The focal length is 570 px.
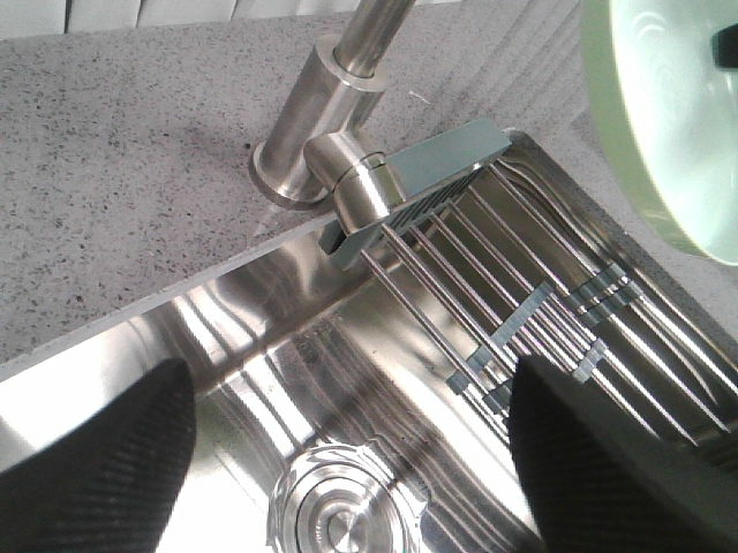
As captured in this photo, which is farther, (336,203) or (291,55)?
(291,55)

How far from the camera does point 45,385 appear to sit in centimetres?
25.9

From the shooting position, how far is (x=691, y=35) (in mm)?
318

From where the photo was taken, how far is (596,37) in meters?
0.235

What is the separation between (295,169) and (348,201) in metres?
0.042

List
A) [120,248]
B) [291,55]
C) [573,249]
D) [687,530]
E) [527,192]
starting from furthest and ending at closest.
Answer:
[527,192], [573,249], [291,55], [120,248], [687,530]

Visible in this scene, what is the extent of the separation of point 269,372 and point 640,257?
1.175ft

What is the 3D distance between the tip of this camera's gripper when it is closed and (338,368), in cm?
40.4

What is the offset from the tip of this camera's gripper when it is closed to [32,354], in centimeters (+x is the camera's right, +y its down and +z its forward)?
(-13.4, 1.1, 11.5)

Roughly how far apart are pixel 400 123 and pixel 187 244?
233 millimetres

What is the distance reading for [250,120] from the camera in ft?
1.245

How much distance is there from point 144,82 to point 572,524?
0.347 meters

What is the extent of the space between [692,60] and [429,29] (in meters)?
0.328

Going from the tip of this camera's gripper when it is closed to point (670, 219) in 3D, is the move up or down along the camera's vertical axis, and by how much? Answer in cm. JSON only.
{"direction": "up", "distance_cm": 4.6}

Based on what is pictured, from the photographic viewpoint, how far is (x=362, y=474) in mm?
492

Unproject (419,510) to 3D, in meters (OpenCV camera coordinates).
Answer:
(0.055, 0.225, 0.503)

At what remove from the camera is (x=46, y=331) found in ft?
0.797

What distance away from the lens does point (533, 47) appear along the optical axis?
0.716 metres

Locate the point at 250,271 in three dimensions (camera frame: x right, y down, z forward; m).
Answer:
(-0.062, 0.009, 0.333)

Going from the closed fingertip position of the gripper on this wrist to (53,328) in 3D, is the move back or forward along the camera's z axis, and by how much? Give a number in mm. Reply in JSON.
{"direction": "forward", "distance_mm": 124}

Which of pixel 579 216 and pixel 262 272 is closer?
pixel 262 272

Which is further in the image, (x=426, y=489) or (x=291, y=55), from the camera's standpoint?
(x=426, y=489)

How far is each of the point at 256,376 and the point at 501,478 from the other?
235 millimetres

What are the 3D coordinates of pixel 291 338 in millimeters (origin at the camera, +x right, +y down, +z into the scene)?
(-58, 74, 505)

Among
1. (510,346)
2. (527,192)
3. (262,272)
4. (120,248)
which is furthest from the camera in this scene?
(527,192)

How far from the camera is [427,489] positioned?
0.511 metres

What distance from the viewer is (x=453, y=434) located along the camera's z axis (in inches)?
20.64
